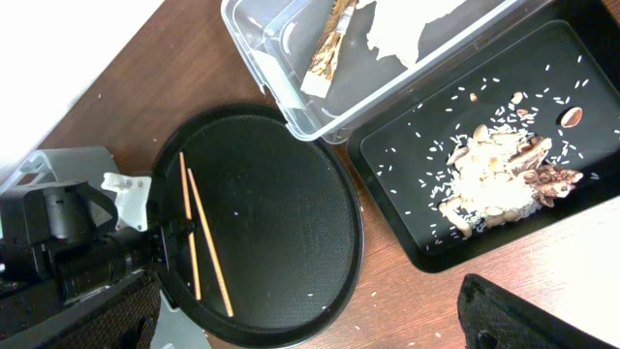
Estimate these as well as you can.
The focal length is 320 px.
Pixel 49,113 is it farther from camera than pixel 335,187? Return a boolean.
True

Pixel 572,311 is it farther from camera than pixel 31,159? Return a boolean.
False

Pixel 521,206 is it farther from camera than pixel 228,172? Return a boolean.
False

